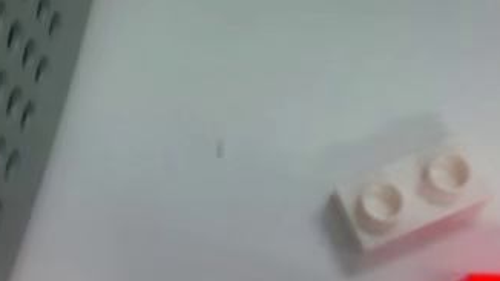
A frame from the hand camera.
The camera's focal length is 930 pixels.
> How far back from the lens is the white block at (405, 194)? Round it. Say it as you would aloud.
Eight inches.
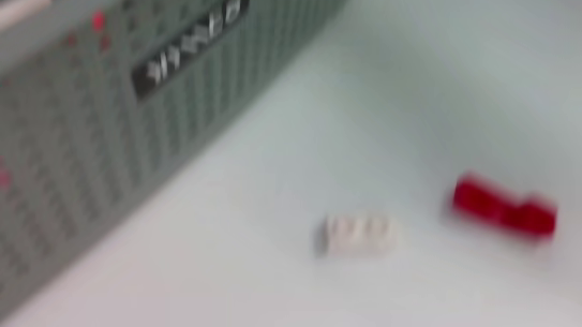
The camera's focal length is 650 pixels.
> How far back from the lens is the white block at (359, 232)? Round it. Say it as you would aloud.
Twelve inches.
